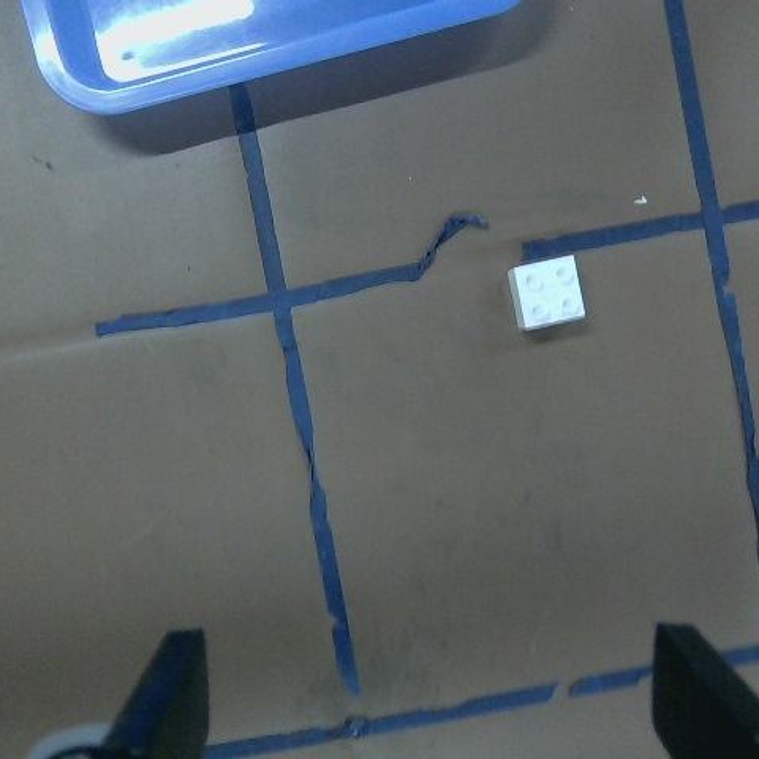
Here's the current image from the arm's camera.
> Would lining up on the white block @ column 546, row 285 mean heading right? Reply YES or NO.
YES
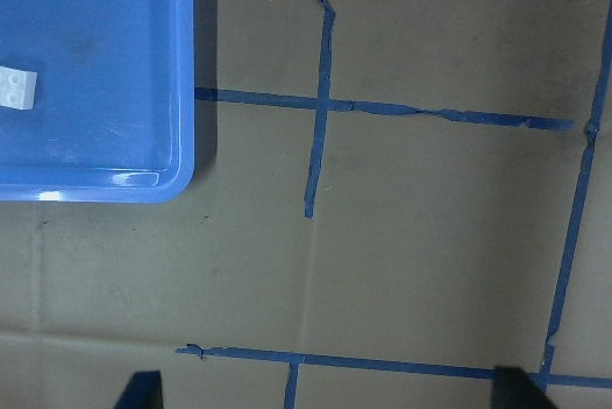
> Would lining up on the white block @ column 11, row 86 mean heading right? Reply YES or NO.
NO
